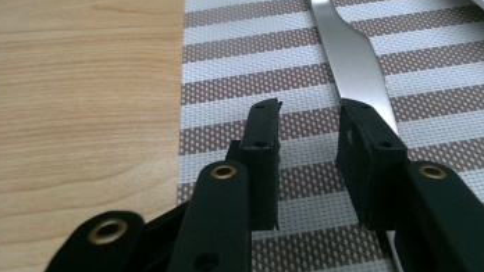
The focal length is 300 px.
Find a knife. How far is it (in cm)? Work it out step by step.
Position in the image: (353, 63)
Edge pixels: (323, 44), (359, 32)
Apparent size = sqrt((359 - 323)**2 + (44 - 32)**2) = 38 px
Real size ~ 1.8 cm
Depth = focal length * real size / apparent size = 300 * 1.8 / 38 = 14.2 cm
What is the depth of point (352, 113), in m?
0.089
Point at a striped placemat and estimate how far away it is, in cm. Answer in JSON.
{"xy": [481, 86], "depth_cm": 12.4}
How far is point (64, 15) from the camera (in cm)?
16.0
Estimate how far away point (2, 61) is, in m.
0.146
